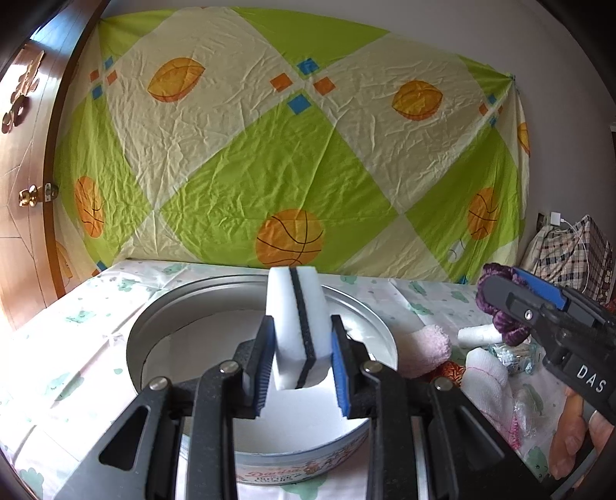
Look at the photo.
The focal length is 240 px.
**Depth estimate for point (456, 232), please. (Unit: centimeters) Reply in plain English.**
Point (456, 232) sits 53.7cm from the camera.

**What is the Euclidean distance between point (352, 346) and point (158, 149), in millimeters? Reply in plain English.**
Point (158, 149) lies at a distance from point (352, 346) of about 539mm.

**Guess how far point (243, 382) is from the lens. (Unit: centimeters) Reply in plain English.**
Relative to the camera, point (243, 382) sits at a depth of 7.3cm.

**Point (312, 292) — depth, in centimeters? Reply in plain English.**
From where the picture was taken, point (312, 292) is about 12.1cm away.

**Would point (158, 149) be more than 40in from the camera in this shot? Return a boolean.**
false

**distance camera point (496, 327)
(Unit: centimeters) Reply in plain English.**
From the lens, point (496, 327) is about 11.2cm away.

